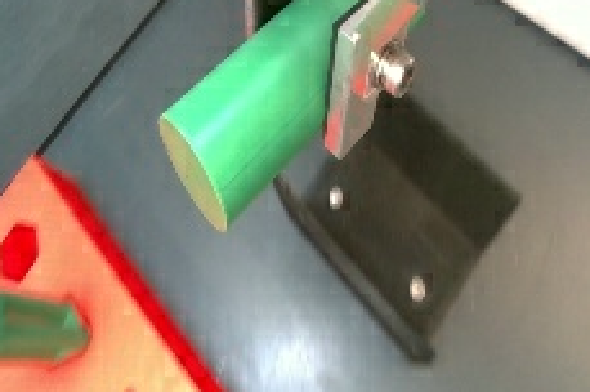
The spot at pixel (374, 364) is 0.0 cm above the tabletop.
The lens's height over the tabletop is 30.8 cm.
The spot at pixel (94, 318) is 5.0 cm above the tabletop.
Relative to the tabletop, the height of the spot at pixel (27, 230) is 3.9 cm.
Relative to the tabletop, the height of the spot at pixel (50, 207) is 4.9 cm.
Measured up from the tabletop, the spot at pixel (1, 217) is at 5.0 cm.
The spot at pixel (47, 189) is 4.9 cm above the tabletop.
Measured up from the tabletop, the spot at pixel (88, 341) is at 5.0 cm.
